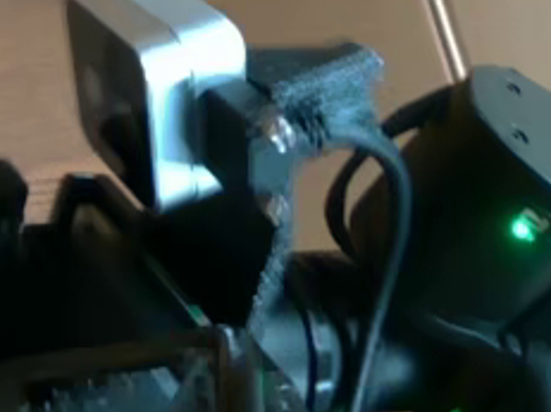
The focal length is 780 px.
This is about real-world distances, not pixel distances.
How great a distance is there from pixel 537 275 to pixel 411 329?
0.040 m

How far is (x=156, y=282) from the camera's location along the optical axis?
0.190 metres

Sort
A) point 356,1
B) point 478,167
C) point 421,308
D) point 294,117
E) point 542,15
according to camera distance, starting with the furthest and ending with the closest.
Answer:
point 356,1 > point 542,15 > point 421,308 > point 478,167 > point 294,117

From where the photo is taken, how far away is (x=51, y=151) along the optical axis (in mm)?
877

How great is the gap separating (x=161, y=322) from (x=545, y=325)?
4.68 inches

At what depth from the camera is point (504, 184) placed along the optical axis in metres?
0.202

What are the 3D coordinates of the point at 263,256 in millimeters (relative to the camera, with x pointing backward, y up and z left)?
(-181, -11, 3)

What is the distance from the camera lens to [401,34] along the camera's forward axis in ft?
2.999

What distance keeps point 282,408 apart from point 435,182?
0.141 m

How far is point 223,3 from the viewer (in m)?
0.982

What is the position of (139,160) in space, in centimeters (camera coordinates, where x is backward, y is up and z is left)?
(-17.1, 1.0, 3.0)

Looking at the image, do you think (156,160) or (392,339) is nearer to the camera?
(156,160)

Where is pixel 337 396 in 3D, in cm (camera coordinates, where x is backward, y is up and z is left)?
(-22.5, -5.3, -1.7)

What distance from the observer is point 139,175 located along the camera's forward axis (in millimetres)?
175

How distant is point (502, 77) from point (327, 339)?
9.2 cm

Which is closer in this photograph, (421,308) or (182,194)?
(182,194)

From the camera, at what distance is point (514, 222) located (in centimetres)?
20.8

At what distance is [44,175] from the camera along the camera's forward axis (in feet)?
2.811

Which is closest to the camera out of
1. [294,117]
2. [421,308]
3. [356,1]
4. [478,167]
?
[294,117]

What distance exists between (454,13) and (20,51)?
19.79 inches

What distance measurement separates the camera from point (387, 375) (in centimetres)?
23.7

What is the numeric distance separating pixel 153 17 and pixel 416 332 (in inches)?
5.00

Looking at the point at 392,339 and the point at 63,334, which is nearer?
the point at 63,334
